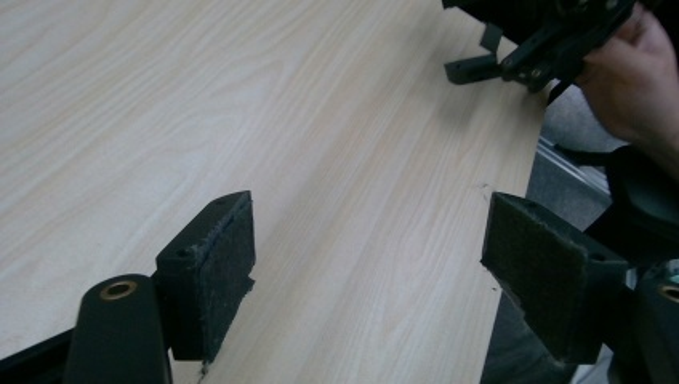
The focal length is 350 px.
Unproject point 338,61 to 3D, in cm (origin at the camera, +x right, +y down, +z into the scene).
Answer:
(0.1, -11.7, 31.1)

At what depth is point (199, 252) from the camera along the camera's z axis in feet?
0.223

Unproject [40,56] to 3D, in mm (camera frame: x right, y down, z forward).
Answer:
(-200, -91, 232)

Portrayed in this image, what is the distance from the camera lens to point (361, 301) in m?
0.222

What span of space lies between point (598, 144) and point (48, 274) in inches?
69.00

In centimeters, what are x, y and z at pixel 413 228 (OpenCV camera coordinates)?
(5.6, 2.7, 25.7)

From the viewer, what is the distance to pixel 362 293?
224mm

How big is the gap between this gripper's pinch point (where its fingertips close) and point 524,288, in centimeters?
4.8

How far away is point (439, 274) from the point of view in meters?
0.246

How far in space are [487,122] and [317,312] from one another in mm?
242

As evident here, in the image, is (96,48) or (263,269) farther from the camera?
(96,48)

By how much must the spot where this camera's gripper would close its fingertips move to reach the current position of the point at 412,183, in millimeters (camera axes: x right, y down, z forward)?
(48, -13, 162)

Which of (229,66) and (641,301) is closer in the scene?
(641,301)

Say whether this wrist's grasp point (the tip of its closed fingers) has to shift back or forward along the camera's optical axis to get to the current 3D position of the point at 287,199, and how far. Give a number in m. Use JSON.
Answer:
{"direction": "forward", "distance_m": 0.125}

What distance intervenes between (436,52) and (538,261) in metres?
0.329

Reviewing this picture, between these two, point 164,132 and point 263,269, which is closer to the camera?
point 263,269

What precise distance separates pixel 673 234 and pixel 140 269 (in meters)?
0.447

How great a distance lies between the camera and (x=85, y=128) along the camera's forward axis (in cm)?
21.9

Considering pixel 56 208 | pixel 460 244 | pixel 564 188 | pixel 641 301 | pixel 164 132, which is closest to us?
pixel 641 301

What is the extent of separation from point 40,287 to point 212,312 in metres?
0.168

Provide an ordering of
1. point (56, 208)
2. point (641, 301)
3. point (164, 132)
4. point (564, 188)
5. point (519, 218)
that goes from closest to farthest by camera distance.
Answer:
1. point (641, 301)
2. point (519, 218)
3. point (56, 208)
4. point (164, 132)
5. point (564, 188)

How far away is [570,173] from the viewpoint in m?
1.361

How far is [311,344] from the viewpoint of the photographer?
203 mm

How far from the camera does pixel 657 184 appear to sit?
1.109ft

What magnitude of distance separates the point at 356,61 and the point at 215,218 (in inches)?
10.75

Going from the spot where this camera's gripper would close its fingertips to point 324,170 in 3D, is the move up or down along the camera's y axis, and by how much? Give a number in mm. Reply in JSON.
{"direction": "up", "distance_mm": 22}

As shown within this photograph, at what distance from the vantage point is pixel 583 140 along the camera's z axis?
1.403 metres
